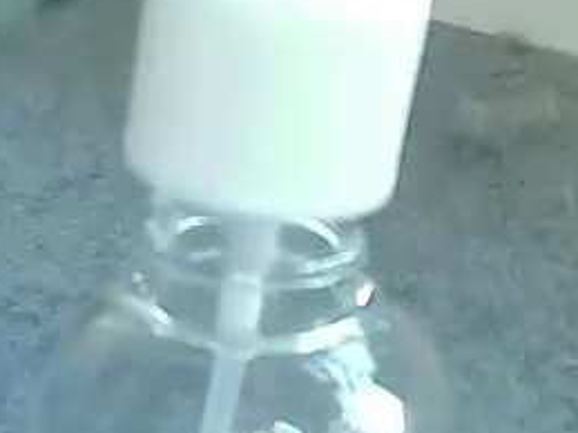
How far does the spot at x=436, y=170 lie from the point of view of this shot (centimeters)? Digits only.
40.8
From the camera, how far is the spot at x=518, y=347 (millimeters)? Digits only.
317
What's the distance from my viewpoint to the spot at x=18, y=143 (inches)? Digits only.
17.1
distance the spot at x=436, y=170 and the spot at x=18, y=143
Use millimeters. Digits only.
179
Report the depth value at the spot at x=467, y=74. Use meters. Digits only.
0.479
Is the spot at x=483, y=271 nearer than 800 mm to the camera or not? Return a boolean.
true
